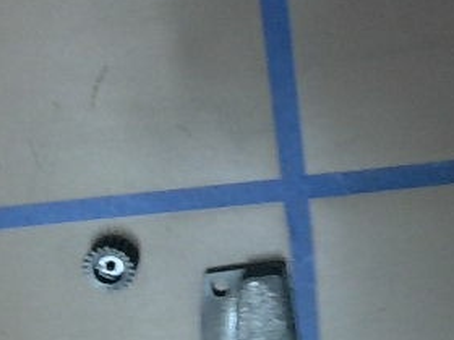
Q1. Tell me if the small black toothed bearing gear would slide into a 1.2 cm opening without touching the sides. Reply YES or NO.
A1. NO.

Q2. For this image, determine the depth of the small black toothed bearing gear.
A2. Approximately 31.0 cm.

